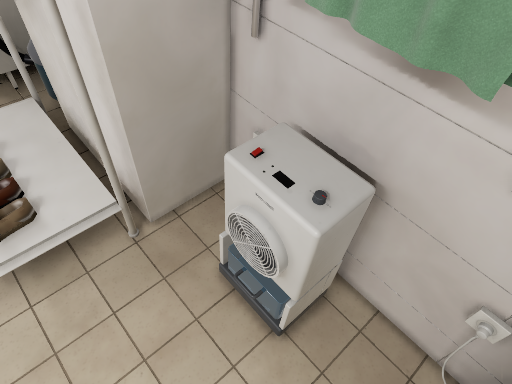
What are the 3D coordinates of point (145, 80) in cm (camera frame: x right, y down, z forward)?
(-33.2, -33.5, 106.4)

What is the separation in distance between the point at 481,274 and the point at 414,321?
14.82 inches

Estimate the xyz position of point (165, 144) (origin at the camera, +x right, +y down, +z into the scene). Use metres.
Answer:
(-0.328, -0.172, 1.285)

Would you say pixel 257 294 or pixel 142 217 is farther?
pixel 142 217

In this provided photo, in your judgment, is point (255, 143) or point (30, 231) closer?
point (255, 143)

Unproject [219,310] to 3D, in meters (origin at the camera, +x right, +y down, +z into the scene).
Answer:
(-0.133, 0.431, 1.288)

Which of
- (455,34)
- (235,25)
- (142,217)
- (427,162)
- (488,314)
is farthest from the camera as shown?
(142,217)

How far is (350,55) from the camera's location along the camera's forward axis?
873 mm

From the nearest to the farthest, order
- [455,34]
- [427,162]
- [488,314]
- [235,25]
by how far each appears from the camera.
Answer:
1. [455,34]
2. [427,162]
3. [488,314]
4. [235,25]

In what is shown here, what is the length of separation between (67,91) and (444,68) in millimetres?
1493

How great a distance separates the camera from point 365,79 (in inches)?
34.42

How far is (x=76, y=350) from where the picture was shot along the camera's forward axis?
1174 millimetres

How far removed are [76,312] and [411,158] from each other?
1.201 m

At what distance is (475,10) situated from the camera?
1.129ft

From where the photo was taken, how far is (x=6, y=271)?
3.691 feet

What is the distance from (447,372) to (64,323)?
4.331 feet

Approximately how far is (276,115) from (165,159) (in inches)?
17.73

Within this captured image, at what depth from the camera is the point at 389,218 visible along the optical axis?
3.435 feet

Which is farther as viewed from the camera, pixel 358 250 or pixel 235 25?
pixel 358 250

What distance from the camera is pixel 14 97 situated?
6.564 ft

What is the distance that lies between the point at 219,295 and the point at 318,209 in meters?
0.669

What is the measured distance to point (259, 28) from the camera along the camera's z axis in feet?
3.497

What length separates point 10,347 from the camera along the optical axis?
1167mm
